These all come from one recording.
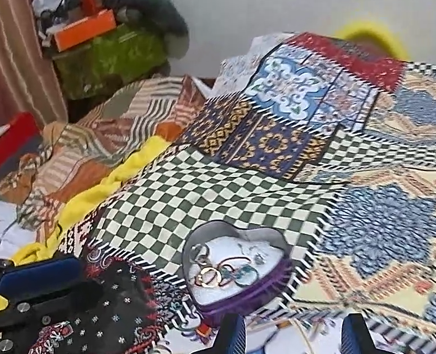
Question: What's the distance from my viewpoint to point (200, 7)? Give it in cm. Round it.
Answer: 154 centimeters

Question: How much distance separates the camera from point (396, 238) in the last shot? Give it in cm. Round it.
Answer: 29 centimeters

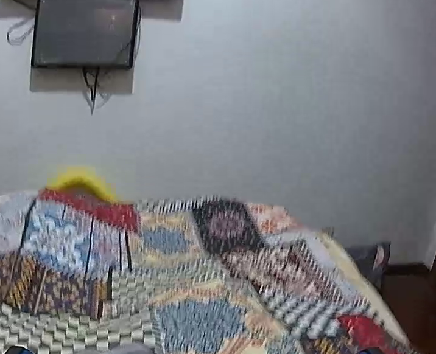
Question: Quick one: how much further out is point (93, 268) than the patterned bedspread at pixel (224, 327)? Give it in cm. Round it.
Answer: 18 centimeters

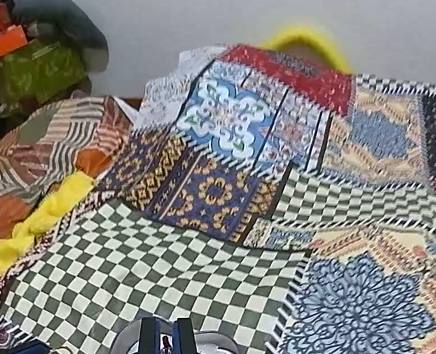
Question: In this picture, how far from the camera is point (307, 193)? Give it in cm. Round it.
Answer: 44 centimeters

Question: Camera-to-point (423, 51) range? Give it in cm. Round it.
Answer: 104 centimeters

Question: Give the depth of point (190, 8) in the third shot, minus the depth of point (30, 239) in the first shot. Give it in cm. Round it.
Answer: 62 centimeters

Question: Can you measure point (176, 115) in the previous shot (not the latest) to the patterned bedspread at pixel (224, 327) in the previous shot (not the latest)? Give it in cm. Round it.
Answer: 119 centimeters

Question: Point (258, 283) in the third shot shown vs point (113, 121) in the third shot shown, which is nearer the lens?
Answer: Point (258, 283) in the third shot shown

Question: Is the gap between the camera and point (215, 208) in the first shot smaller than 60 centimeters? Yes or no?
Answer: Yes

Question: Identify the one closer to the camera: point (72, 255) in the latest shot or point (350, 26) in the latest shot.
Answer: Point (72, 255) in the latest shot

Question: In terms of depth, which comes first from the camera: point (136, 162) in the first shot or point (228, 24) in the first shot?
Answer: Point (136, 162) in the first shot

